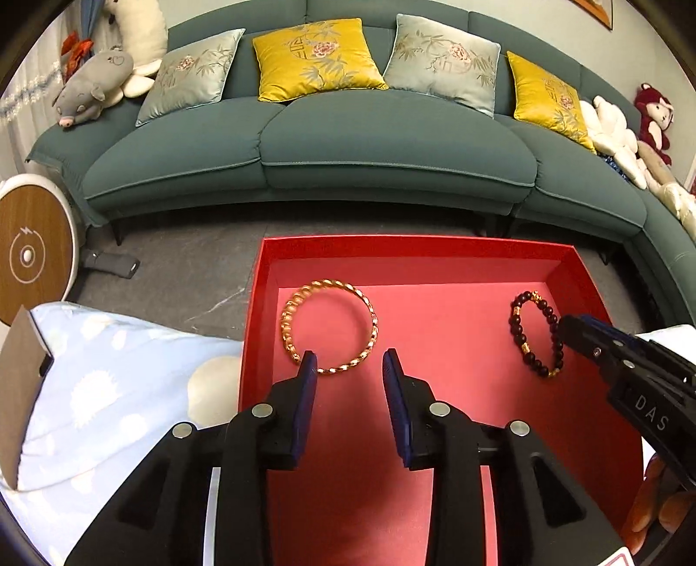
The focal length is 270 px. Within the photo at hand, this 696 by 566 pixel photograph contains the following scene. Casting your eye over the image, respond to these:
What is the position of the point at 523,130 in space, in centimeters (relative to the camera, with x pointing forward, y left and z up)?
(61.7, -56.0, 52.3)

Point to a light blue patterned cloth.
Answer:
[108,383]

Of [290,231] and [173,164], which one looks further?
[290,231]

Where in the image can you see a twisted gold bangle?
[329, 327]

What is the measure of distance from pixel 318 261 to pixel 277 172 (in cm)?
48.7

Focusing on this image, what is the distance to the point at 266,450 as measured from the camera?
0.211 ft

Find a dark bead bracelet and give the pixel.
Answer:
[537,334]

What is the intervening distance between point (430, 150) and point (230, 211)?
731 mm

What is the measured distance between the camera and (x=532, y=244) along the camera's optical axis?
167mm

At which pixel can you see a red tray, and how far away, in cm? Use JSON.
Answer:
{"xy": [579, 279], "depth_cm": 15.5}

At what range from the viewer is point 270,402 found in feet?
0.276

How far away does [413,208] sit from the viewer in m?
0.920

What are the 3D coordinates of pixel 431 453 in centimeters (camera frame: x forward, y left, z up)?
(6.5, -2.3, -4.6)

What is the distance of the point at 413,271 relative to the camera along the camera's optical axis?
0.190m

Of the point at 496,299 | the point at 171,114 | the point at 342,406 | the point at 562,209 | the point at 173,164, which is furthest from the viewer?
the point at 171,114

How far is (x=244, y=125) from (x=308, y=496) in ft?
2.336

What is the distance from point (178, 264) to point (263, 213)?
34.8 centimetres

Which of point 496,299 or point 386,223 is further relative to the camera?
point 386,223

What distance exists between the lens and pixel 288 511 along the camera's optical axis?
10.9 centimetres

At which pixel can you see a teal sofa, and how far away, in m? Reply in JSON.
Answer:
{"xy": [392, 144], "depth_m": 0.519}

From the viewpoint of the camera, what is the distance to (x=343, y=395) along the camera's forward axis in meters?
0.153

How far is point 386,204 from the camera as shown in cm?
92.5
